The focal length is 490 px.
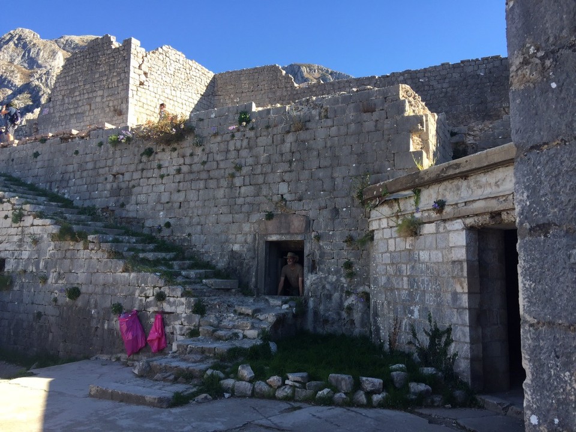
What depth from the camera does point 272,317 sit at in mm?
8609

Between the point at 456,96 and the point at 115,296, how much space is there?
38.2 feet

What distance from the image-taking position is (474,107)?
15117mm

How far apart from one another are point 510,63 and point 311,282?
742 centimetres

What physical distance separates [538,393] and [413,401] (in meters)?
3.95

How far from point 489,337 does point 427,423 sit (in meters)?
1.69

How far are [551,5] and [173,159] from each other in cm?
1063

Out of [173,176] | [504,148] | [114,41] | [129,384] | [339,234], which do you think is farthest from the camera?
[114,41]

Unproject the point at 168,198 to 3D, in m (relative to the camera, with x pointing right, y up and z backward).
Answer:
(-2.94, 0.42, -11.97)

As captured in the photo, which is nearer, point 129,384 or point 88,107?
point 129,384

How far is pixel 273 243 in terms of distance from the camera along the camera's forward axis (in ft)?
34.7

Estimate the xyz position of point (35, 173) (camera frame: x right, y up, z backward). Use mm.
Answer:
(-7839, 1333, -15156)

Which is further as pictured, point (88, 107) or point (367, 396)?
point (88, 107)

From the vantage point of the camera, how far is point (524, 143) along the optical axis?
2.33 meters

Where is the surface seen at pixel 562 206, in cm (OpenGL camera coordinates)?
(121, 4, -214)

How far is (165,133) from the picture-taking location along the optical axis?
12039 millimetres

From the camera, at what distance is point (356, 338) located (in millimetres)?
8812

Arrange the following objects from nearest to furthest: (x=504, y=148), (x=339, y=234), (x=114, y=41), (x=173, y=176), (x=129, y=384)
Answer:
(x=504, y=148), (x=129, y=384), (x=339, y=234), (x=173, y=176), (x=114, y=41)

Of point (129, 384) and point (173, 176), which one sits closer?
point (129, 384)

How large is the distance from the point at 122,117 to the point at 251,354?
41.9 ft

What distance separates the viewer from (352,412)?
5.59m

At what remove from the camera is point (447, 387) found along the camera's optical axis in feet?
20.1

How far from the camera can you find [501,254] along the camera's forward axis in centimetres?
663
